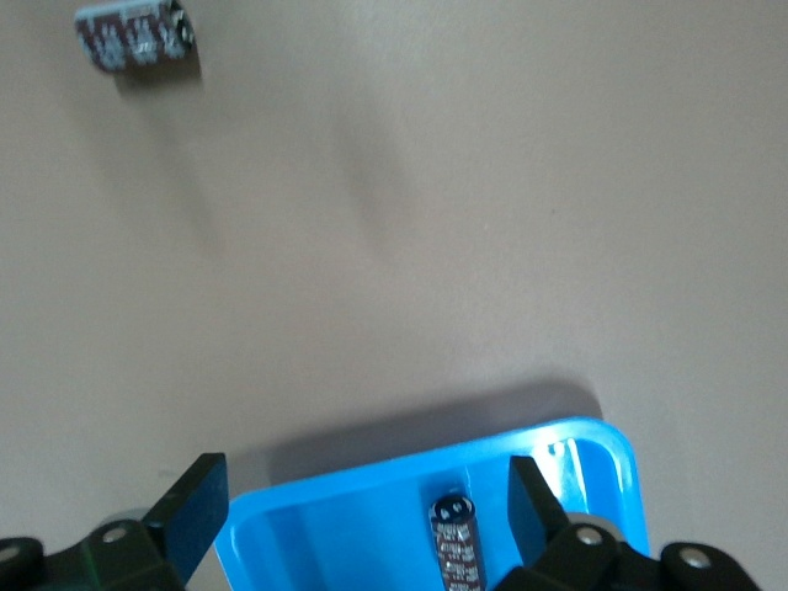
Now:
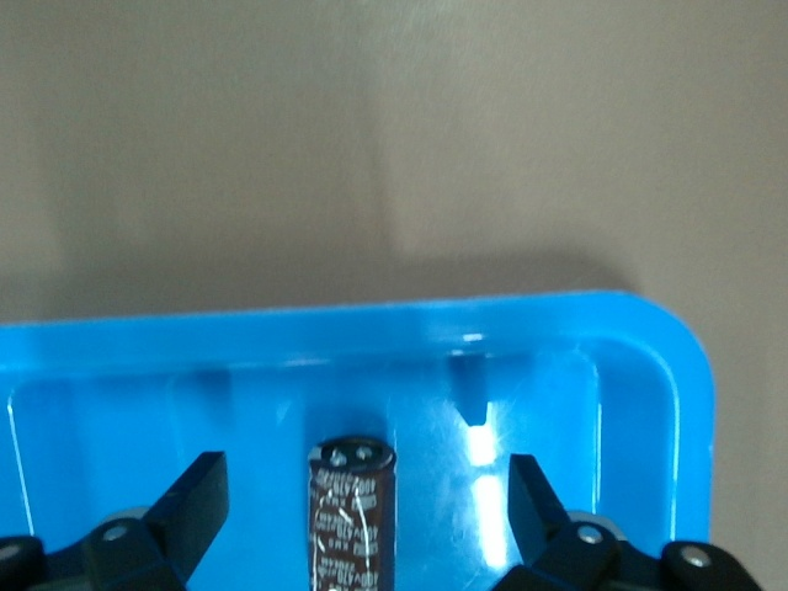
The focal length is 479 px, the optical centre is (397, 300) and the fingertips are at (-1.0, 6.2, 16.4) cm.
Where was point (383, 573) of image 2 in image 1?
[479, 566]
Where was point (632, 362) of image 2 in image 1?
[591, 448]
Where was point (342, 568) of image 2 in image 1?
[458, 567]
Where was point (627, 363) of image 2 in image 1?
[589, 449]
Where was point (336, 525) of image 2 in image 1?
[451, 548]
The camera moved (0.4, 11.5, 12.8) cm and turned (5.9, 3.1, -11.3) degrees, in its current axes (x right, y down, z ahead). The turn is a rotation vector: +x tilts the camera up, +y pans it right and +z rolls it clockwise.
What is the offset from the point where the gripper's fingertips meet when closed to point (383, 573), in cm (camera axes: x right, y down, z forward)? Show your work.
In image 1: (479, 566)
Lens distortion: small
Corrected for the turn = (479, 566) rotated by (-5.9, -3.1, 11.3) degrees = (395, 642)
Disparity in y = 642 - 573 = 69 px
Pixels from centre = 642 - 300 = 342 px
Depth = (focal length * move down - pixels from centre * move ahead) / disparity = (479 * 11.5 - 342 * 12.8) / 69 = (5508.5 - 4377.6) / 69 = 1130.9 / 69 = 16.4 cm
Right of the camera = (x - centre x) * depth / focal length = (383 - 397) * 16.4 / 479 = -0.5 cm
Down from the camera = (y - centre y) * depth / focal length = (573 - 300) * 16.4 / 479 = 9.3 cm
Offset = (right, down, depth) - fingertips = (-0.5, 9.3, 16.4) - (-1.0, 6.2, 16.4) = (0.5, 3.1, 0.0) cm
Between the fingers? no
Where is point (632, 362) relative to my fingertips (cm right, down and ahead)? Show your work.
In image 1: (591, 448)
Lens distortion: small
Corrected for the turn = (591, 448) rotated by (-5.9, -3.1, 11.3) degrees = (531, 534)
Disparity in y = 534 - 362 = 172 px
Pixels from centre = 534 - 300 = 234 px
Depth = (focal length * move down - pixels from centre * move ahead) / disparity = (479 * 11.5 - 234 * 12.8) / 172 = (5508.5 - 2995.2) / 172 = 2513.3 / 172 = 14.6 cm
Right of the camera = (x - centre x) * depth / focal length = (632 - 397) * 14.6 / 479 = 7.2 cm
Down from the camera = (y - centre y) * depth / focal length = (362 - 300) * 14.6 / 479 = 1.9 cm
Offset = (right, down, depth) - fingertips = (7.2, 1.9, 14.6) - (-1.0, 6.2, 16.4) = (8.2, -4.3, -1.8) cm
Between the fingers? no
